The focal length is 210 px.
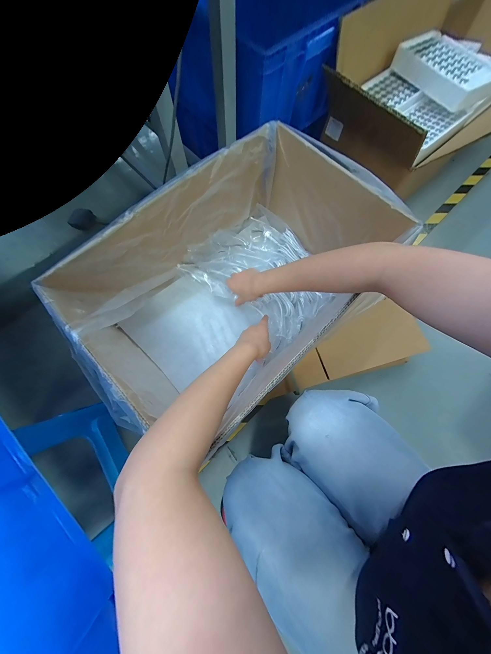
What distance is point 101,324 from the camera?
33.4cm

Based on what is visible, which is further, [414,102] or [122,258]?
[414,102]

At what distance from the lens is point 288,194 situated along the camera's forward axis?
0.50 meters

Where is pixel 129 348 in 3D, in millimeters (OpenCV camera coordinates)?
(-243, 45, 442)

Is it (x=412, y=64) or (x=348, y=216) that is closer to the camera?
(x=348, y=216)

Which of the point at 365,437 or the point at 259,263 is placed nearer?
the point at 365,437

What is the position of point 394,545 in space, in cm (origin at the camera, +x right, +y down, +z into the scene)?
(14.5, 21.3, 20.6)

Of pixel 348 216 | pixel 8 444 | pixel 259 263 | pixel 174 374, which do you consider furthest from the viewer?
pixel 259 263

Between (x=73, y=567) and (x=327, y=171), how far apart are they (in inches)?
25.88

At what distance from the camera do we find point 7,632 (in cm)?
15.4

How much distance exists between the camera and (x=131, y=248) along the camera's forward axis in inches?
14.93

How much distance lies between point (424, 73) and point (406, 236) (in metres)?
0.66

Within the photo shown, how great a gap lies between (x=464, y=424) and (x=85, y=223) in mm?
1529

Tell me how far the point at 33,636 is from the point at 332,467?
1.056 ft

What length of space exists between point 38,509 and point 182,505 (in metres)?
0.20

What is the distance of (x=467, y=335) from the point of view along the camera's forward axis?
21.8 cm

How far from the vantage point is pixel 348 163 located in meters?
0.40

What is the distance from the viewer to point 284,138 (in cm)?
42.6

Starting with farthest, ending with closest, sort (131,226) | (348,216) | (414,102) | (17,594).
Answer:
(414,102)
(348,216)
(131,226)
(17,594)

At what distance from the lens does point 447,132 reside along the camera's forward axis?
2.231 ft

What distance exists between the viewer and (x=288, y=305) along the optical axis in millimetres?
522

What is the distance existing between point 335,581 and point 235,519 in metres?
0.15

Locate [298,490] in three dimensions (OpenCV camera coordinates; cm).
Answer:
(7.2, 22.2, 28.6)
